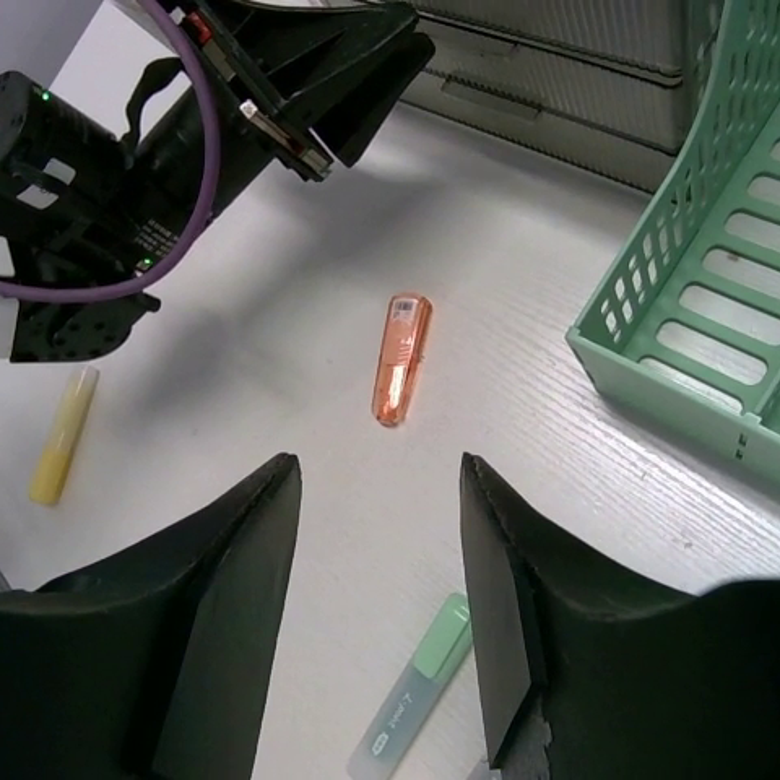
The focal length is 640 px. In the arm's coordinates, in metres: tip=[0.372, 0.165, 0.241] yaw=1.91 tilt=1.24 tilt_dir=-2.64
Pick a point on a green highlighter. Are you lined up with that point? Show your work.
Green highlighter: at (444, 649)
Going straight down, the gripper lands at: (568, 549)
Gap right in the image ≈ -0.067 m
Gap up in the image ≈ -0.053 m
Image right, in the arm's axes = (cos(yaw), sin(yaw)) = (cos(1.91), sin(1.91)) = (-0.333, 0.943)
Image up, in the arm's axes = (-sin(yaw), cos(yaw)) = (-0.943, -0.333)
Move = gap right × image right + gap up × image up = -0.067 × (-0.333, 0.943) + (-0.053) × (-0.943, -0.333) = (0.072, -0.046) m
New position = tip + move = (0.372, 0.165) + (0.072, -0.046) = (0.444, 0.119) m
Distance to move = √(0.072² + (-0.046)²) = 0.085 m
Lined up (within 0.02 m)? 0.085 ≥ 0.02, so no
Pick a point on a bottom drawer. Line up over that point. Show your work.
Bottom drawer: at (595, 150)
Going straight down, the gripper lands at: (568, 549)
Gap right in the image ≈ 0.037 m
Gap up in the image ≈ 0.219 m
Image right, in the arm's axes = (cos(yaw), sin(yaw)) = (cos(1.91), sin(1.91)) = (-0.333, 0.943)
Image up, in the arm's axes = (-sin(yaw), cos(yaw)) = (-0.943, -0.333)
Move = gap right × image right + gap up × image up = 0.037 × (-0.333, 0.943) + 0.219 × (-0.943, -0.333) = (-0.219, -0.038) m
New position = tip + move = (0.372, 0.165) + (-0.219, -0.038) = (0.153, 0.127) m
Distance to move = √((-0.219)² + (-0.038)²) = 0.222 m
Already lined up (within 0.02 m)? 0.222 ≥ 0.02, so no
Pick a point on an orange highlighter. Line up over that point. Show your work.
Orange highlighter: at (408, 320)
Going straight down, the gripper lands at: (568, 549)
Gap right in the image ≈ -0.089 m
Gap up in the image ≈ 0.143 m
Image right, in the arm's axes = (cos(yaw), sin(yaw)) = (cos(1.91), sin(1.91)) = (-0.333, 0.943)
Image up, in the arm's axes = (-sin(yaw), cos(yaw)) = (-0.943, -0.333)
Move = gap right × image right + gap up × image up = -0.089 × (-0.333, 0.943) + 0.143 × (-0.943, -0.333) = (-0.105, -0.132) m
New position = tip + move = (0.372, 0.165) + (-0.105, -0.132) = (0.267, 0.033) m
Distance to move = √((-0.105)² + (-0.132)²) = 0.169 m
Already lined up (within 0.02 m)? 0.169 ≥ 0.02, so no
